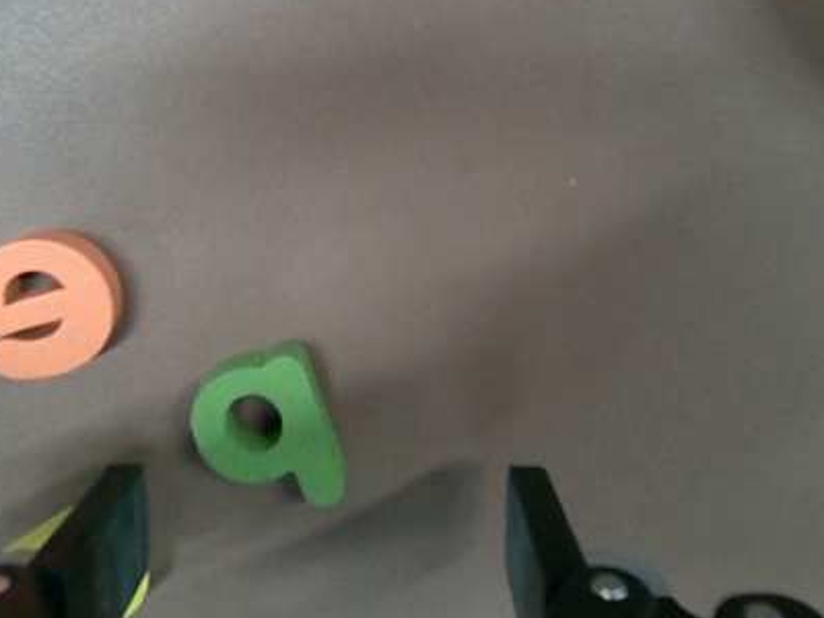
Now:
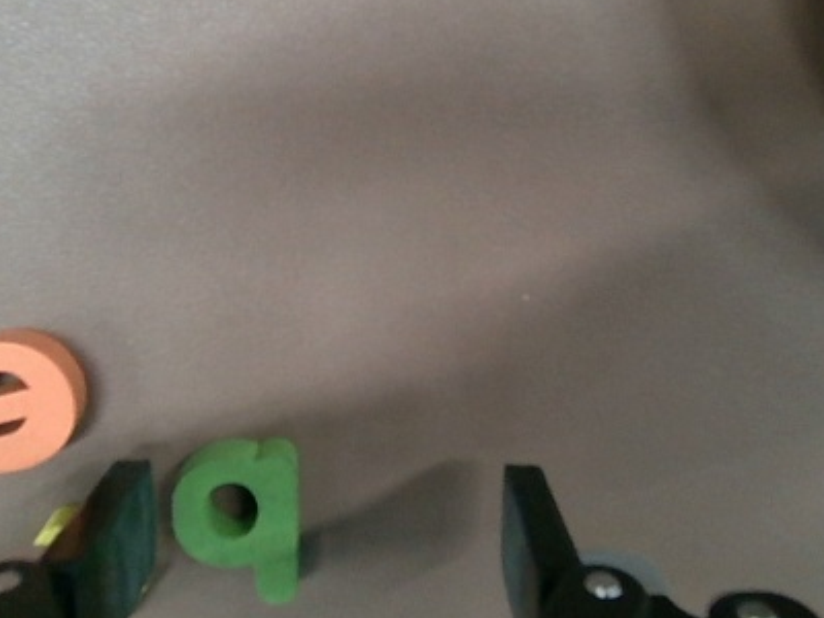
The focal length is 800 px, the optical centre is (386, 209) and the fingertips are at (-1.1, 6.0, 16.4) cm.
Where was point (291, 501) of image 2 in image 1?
[313, 399]
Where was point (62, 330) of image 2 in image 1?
[95, 231]
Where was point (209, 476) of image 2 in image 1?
[226, 389]
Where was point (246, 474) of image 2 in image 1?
[262, 382]
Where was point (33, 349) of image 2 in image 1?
[68, 247]
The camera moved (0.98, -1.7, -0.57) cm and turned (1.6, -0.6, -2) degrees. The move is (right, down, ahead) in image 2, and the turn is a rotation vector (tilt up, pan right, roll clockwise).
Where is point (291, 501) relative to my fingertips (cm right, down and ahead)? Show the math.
Same point in image 1: (313, 399)
Lens distortion: small
Corrected for the turn = (313, 399) rotated by (-1.6, 0.6, 2) degrees = (314, 420)
Disparity in y = 420 - 501 = -81 px
Pixels from centre = 420 - 209 = 211 px
Depth = (focal length * move down - pixels from centre * move ahead) / disparity = (800 * (-1.7) - 211 * (-0.57)) / (-81) = (-1360 - (-120.27)) / (-81) = -1239.73 / (-81) = 15.3 cm
Right of the camera = (x - centre x) * depth / focal length = (291 - 386) * 15.3 / 800 = -1.8 cm
Down from the camera = (y - centre y) * depth / focal length = (501 - 209) * 15.3 / 800 = 5.6 cm
Offset = (right, down, depth) - fingertips = (-1.8, 5.6, 15.3) - (-1.1, 6.0, 16.4) = (-0.7, -0.4, -1.1) cm
If I closed now, would that point be between the fingertips? yes
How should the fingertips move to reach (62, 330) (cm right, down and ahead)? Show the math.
Same point in image 1: (95, 231)
Lens distortion: small
Corrected for the turn = (95, 231) rotated by (-1.6, 0.6, 2) degrees = (103, 243)
Disparity in y = 243 - 330 = -87 px
Pixels from centre = 243 - 209 = 34 px
Depth = (focal length * move down - pixels from centre * move ahead) / disparity = (800 * (-1.7) - 34 * (-0.57)) / (-87) = (-1360 - (-19.38)) / (-87) = -1340.62 / (-87) = 15.4 cm
Right of the camera = (x - centre x) * depth / focal length = (62 - 386) * 15.4 / 800 = -6.2 cm
Down from the camera = (y - centre y) * depth / focal length = (330 - 209) * 15.4 / 800 = 2.3 cm
Offset = (right, down, depth) - fingertips = (-6.2, 2.3, 15.4) - (-1.1, 6.0, 16.4) = (-5.1, -3.7, -1.0) cm
If I closed now, would that point be between the fingertips? no
